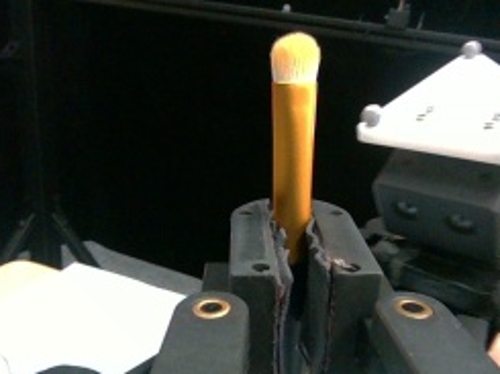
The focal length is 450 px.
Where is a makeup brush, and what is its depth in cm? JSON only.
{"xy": [294, 133], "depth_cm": 8.7}
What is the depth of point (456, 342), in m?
0.07
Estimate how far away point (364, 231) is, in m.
0.20
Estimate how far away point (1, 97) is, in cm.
128.9
